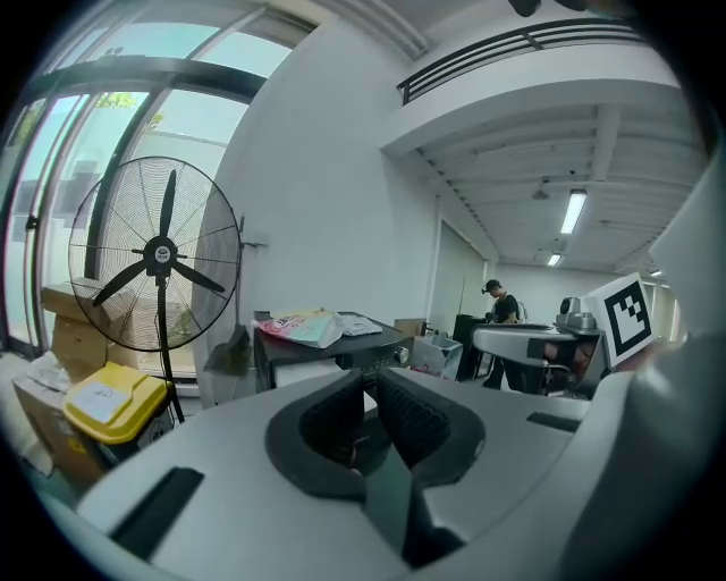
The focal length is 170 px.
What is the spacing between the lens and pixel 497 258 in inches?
184.53

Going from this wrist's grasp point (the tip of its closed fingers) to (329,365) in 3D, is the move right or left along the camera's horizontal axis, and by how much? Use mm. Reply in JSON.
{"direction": "left", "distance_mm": 106}

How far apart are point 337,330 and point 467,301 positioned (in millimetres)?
4067

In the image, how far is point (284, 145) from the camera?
2.859 ft

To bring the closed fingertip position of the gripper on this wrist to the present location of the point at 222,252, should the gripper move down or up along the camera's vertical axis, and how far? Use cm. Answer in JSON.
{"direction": "up", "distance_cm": 22.7}

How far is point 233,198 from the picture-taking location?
76.1 centimetres

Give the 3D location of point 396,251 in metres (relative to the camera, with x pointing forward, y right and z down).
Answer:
(1.669, 0.318, -0.366)

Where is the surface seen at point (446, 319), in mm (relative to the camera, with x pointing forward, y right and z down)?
(2968, 1512, 580)

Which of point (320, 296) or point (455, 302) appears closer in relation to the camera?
point (320, 296)

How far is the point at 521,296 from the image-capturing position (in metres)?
4.029

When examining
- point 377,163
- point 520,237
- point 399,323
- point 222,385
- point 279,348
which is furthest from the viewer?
point 520,237

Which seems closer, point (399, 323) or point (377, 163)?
point (377, 163)

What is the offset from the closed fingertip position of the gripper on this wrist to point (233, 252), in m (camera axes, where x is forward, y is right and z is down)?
(0.611, -0.658, -0.230)

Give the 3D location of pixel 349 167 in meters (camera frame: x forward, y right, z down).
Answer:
(1.207, -0.116, -0.968)

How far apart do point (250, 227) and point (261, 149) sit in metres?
0.514

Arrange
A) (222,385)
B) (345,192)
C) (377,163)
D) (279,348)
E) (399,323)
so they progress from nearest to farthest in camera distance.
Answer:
(279,348) → (222,385) → (345,192) → (377,163) → (399,323)

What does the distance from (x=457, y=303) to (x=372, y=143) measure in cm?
316.4

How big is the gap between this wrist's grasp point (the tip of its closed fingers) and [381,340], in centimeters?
53.5

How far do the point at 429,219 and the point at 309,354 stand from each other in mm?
2140

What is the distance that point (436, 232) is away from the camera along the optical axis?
212.4 cm

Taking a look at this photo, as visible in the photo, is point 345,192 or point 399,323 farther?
point 399,323

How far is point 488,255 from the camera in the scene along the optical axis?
4.274 m

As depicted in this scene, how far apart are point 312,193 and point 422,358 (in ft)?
5.893

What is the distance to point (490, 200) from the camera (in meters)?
2.145

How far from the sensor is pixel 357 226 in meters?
1.337

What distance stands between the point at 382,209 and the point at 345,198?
0.410m

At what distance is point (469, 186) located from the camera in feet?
6.554
